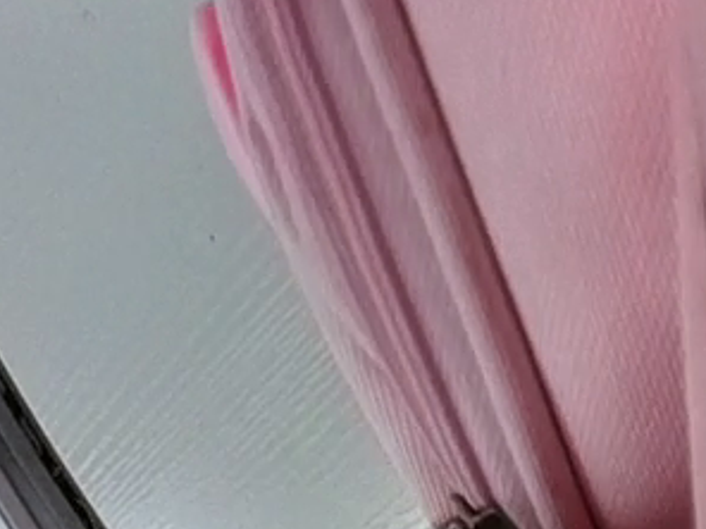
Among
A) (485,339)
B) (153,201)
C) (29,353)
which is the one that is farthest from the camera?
(29,353)

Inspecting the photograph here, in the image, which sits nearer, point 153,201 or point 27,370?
point 153,201

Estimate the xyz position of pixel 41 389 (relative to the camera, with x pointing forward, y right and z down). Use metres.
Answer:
(0.259, -0.104, 0.043)

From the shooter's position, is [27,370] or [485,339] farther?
[27,370]

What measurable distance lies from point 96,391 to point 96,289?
32 millimetres

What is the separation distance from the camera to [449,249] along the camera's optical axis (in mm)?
98

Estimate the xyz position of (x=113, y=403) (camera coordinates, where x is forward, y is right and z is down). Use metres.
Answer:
(0.243, -0.074, 0.043)

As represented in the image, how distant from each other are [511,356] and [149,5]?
16.4 cm

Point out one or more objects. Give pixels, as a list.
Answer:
- bag (685,17)

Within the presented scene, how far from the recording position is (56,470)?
26.2 cm

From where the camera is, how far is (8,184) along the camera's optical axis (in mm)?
255

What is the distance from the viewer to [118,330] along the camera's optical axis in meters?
0.237

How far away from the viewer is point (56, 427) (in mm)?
259

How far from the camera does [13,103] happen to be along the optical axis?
0.821 feet

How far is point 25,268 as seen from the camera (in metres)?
0.255

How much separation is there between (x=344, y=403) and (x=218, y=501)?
56 mm

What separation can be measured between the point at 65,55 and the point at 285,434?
5.08 inches

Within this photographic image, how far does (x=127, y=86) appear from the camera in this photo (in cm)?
22.3
